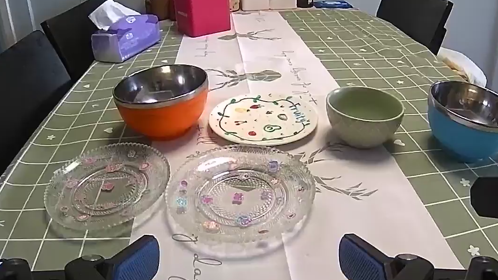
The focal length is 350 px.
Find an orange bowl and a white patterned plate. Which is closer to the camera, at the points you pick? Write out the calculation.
Orange bowl: at (162, 105), depth ~ 39.8 cm
White patterned plate: at (263, 118), depth ~ 48.3 cm
Compare the depths: 39.8 < 48.3
Closer: orange bowl
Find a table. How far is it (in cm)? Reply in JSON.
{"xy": [388, 54], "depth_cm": 71.2}
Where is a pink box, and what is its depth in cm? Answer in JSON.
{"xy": [201, 11], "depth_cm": 84.1}
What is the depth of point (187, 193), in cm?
36.5
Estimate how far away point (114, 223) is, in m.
0.33
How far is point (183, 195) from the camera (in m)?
0.36
